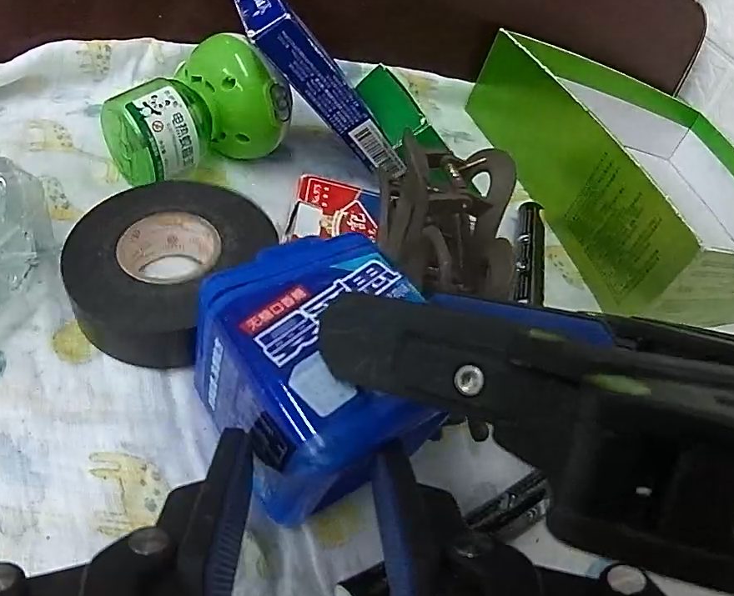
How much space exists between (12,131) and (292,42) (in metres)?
0.153

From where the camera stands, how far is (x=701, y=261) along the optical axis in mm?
196

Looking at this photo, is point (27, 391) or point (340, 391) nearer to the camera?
point (340, 391)

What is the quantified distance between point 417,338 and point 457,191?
0.275ft

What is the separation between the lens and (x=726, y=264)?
0.681 ft

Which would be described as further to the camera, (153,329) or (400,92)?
(400,92)

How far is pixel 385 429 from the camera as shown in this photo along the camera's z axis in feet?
0.346

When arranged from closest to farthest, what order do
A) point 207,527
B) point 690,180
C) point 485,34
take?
1. point 207,527
2. point 485,34
3. point 690,180

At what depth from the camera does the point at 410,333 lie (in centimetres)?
9.3

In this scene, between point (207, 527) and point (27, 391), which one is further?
point (27, 391)

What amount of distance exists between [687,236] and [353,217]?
150 mm

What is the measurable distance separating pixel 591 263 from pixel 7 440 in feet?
0.882

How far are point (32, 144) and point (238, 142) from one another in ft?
0.344

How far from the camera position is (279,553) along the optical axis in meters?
0.124

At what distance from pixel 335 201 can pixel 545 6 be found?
0.243 metres

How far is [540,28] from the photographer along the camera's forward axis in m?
0.321

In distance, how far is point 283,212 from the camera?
8.51 inches

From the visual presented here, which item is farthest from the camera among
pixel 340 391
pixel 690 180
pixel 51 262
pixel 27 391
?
pixel 690 180

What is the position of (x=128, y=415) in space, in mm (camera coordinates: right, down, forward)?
(-70, 35, 136)

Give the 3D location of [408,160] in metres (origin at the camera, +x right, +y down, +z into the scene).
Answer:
(0.013, -0.043, 0.156)

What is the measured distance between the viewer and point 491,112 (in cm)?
32.1

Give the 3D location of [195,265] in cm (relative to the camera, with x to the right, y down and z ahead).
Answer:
(-6.0, -1.2, 17.3)

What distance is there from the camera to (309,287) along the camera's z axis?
0.122 metres
